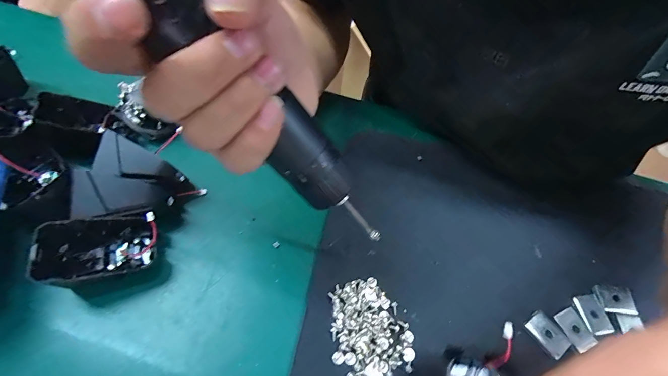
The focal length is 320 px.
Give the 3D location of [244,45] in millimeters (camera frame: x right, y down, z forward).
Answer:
(-35, -56, 127)

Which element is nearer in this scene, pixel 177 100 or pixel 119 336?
pixel 177 100

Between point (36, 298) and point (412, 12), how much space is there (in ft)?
1.105

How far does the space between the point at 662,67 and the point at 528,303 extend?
176mm

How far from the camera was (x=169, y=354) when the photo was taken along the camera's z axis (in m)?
0.217

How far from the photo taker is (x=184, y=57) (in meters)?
0.122

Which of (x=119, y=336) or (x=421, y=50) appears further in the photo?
(x=421, y=50)

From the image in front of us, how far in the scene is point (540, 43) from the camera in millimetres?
204

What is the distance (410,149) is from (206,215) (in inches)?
7.94

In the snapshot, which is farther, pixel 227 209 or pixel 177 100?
pixel 227 209

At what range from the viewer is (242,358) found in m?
0.220

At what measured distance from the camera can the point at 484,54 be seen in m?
0.229

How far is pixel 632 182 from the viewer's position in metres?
0.338

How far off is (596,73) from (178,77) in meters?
0.227

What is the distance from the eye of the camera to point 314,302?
24.2 centimetres

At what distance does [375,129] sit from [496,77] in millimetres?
124

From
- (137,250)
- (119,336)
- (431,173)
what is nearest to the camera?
(119,336)

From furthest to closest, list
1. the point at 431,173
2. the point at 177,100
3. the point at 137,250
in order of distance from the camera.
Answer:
the point at 431,173
the point at 137,250
the point at 177,100

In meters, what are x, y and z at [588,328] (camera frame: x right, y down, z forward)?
(0.189, 0.104, 0.241)

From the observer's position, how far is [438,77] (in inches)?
10.50

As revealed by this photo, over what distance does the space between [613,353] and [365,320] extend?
0.136 m

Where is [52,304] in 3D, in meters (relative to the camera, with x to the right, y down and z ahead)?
(-0.196, 0.081, 0.225)

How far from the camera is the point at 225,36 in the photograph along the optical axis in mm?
123
